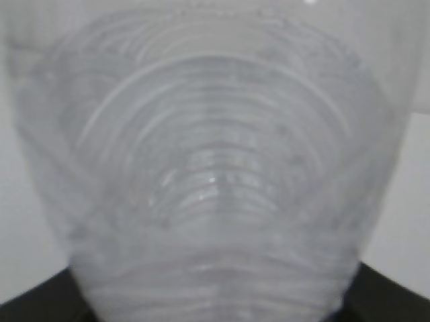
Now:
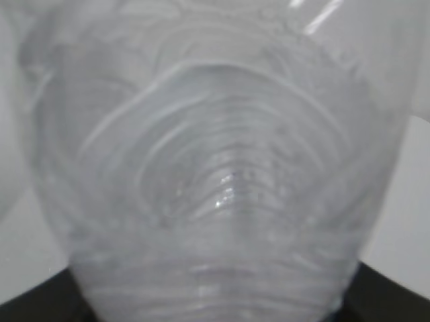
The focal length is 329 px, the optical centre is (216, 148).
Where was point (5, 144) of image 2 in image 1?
out of view
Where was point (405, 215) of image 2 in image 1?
out of view
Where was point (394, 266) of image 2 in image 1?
out of view
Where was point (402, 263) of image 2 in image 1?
out of view
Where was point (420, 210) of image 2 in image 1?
out of view
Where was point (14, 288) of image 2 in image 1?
out of view
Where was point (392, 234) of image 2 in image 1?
out of view
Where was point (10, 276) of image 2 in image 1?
out of view
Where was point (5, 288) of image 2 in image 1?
out of view
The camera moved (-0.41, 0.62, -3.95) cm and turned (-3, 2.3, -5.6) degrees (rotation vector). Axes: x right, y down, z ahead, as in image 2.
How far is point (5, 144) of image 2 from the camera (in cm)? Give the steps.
Same point in image 1: out of view, so can't triangulate
Depth ≈ 32.8 cm
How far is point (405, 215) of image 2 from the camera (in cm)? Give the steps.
Same point in image 1: out of view, so can't triangulate
Depth ≈ 35.3 cm
